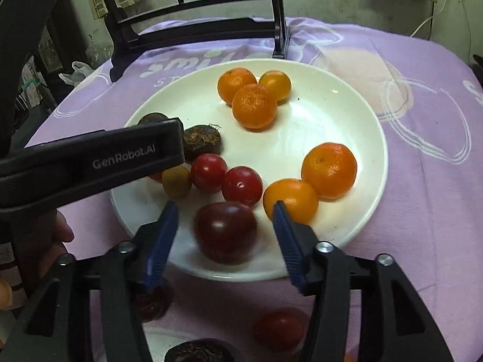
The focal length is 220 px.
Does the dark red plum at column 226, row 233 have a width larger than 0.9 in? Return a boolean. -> True
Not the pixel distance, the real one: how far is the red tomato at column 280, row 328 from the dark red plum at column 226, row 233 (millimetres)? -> They're about 69 mm apart.
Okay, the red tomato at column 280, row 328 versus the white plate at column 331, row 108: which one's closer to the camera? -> The red tomato is nearer.
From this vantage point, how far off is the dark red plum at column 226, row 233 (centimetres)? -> I'd estimate 11.6 cm.
